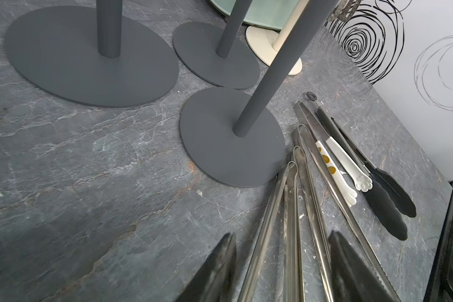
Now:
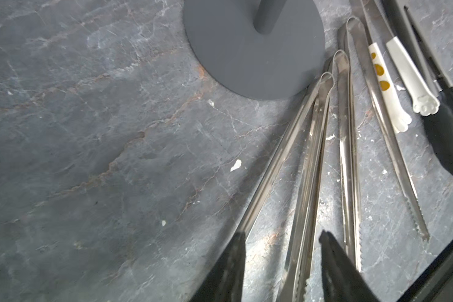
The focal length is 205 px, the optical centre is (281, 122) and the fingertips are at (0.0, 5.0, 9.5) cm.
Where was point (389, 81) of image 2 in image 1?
[334, 166]
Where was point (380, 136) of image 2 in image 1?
[339, 212]
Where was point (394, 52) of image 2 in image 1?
[332, 146]
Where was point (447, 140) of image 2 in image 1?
[386, 209]
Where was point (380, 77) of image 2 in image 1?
[328, 164]
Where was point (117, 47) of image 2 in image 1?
[119, 150]
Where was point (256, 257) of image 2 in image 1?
out of view
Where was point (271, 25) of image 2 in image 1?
[246, 130]
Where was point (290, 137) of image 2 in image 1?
[270, 219]
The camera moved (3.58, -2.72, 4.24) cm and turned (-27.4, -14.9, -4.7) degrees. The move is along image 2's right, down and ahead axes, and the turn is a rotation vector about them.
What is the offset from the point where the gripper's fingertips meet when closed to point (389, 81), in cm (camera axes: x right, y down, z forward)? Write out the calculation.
In image 1: (334, 166)
Lens distortion: small
Without the rotation = (334, 166) rotated by (27.4, 14.9, 4.7) degrees = (398, 72)
Parallax in x = 398 - 389 = 9 px, too small to triangulate
Estimated depth ≈ 22.9 cm
Right of the camera ≈ 12.0 cm
Down from the camera ≈ -4.4 cm
From the fingertips = (right, down, depth) - fingertips = (12.0, -4.4, 22.9) - (0.0, 5.0, 9.5) = (12.0, -9.4, 13.4) cm
Would the fingertips close on that exact spot? no
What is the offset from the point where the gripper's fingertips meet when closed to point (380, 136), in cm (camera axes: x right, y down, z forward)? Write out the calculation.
In image 1: (339, 212)
Lens distortion: small, but non-square pixels can throw off triangulation
Estimated depth ≈ 24.0 cm
Right of the camera ≈ 11.7 cm
Down from the camera ≈ 1.5 cm
From the fingertips = (right, down, depth) - fingertips = (11.7, 1.5, 24.0) - (0.0, 5.0, 9.5) = (11.7, -3.5, 14.5) cm
Would the fingertips close on that exact spot? no
